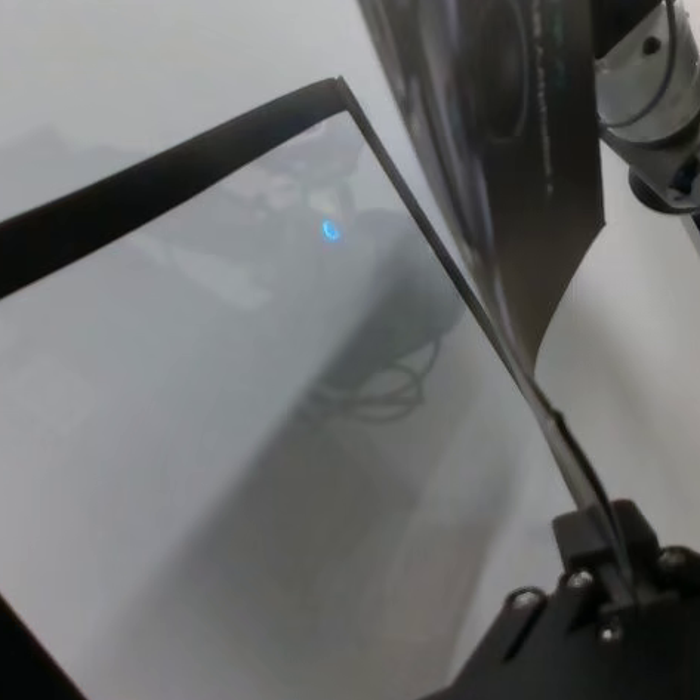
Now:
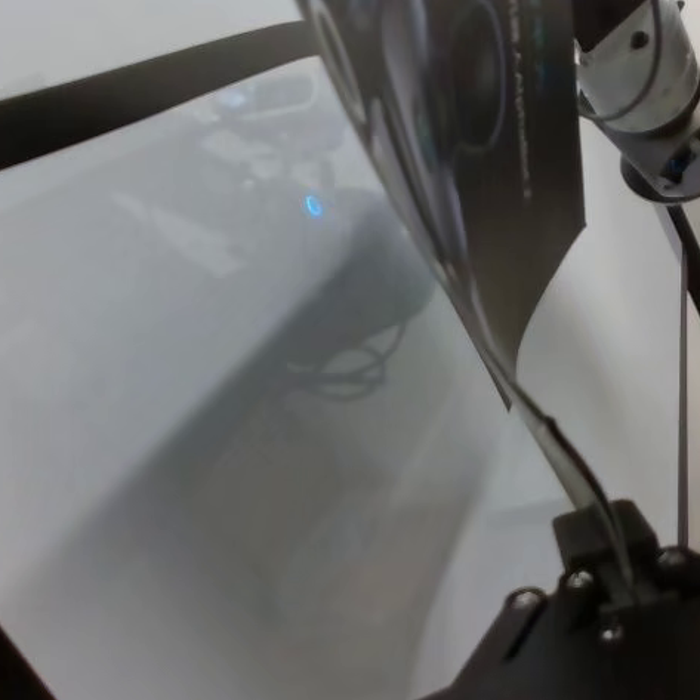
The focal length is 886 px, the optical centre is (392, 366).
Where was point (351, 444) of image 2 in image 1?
[400, 480]
